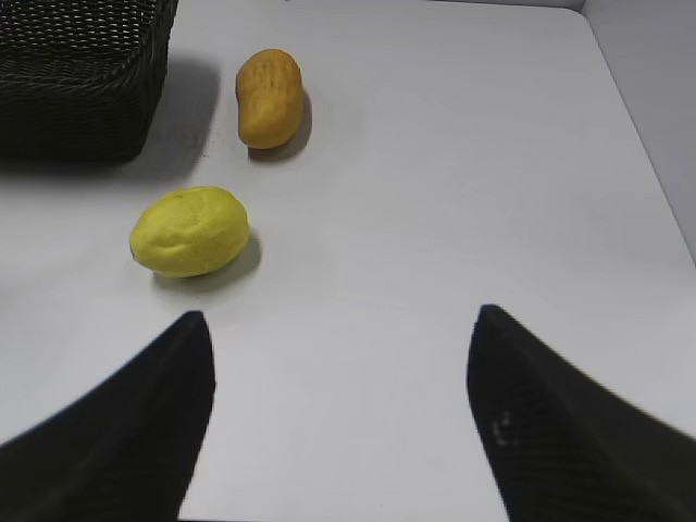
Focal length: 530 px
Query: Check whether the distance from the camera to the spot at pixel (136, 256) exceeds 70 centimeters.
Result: nope
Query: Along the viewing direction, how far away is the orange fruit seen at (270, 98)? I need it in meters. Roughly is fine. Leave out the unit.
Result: 0.47
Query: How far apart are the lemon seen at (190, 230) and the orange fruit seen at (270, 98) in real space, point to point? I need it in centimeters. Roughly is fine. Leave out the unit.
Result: 16
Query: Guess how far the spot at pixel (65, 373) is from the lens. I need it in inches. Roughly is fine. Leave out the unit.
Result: 14
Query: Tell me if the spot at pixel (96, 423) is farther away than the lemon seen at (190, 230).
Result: nope
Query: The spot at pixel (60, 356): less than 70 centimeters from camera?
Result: yep
